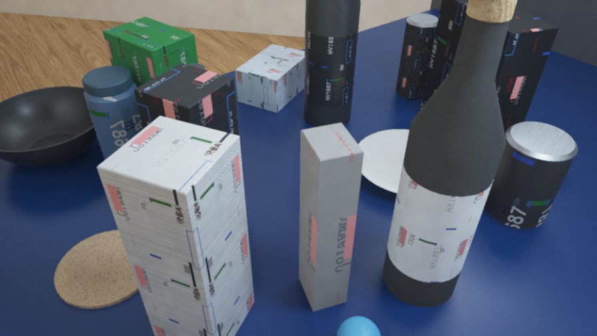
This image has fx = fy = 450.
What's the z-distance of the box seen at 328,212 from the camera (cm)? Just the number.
37.2
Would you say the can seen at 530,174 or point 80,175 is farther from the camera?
point 80,175
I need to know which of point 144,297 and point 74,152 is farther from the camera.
point 74,152
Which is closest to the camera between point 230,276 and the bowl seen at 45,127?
point 230,276
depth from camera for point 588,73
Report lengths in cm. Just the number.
86.6
